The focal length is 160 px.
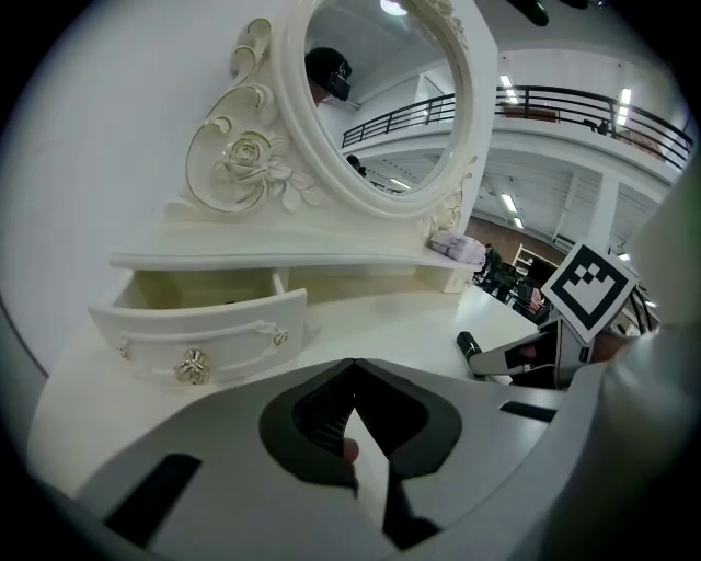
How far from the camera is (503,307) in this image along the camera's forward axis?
16.86 inches

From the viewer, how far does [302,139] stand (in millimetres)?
185

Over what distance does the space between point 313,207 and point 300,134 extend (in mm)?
113

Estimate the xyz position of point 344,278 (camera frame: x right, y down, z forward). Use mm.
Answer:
(-17, -1, 333)

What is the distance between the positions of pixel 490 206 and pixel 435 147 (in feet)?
9.77

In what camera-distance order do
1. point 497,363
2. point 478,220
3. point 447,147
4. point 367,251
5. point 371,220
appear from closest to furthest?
point 497,363 < point 367,251 < point 371,220 < point 447,147 < point 478,220

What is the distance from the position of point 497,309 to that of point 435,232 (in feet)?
0.99

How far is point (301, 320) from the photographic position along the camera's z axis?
135mm

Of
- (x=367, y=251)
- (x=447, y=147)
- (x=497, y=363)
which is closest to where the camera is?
(x=497, y=363)

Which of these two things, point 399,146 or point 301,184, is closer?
point 301,184

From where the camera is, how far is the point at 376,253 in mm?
222

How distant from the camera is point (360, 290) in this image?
0.31 metres

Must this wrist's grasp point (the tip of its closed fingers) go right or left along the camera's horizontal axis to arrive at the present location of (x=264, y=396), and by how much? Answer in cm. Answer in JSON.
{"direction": "left", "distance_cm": 4.6}

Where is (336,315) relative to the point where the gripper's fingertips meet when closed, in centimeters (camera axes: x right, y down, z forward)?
(-3.0, -0.3, 12.0)

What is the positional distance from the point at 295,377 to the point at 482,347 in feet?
1.00

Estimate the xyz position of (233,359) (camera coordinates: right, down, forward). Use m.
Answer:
(-0.089, 0.060, 0.101)

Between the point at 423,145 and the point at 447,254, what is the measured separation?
369.2 centimetres

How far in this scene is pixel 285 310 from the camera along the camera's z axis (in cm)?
11.7

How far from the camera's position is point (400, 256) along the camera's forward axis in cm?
25.0

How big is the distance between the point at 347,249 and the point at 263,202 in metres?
0.14

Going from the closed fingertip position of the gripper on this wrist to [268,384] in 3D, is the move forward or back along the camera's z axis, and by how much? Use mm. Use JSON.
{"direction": "back", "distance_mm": 42}

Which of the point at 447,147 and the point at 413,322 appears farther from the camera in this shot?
the point at 447,147

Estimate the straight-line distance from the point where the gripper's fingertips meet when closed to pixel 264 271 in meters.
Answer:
0.12

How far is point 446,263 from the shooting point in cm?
32.5

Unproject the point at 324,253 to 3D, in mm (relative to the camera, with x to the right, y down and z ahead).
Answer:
(-30, -28, 173)

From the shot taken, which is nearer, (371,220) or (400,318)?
(400,318)

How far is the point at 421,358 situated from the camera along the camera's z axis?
0.623ft
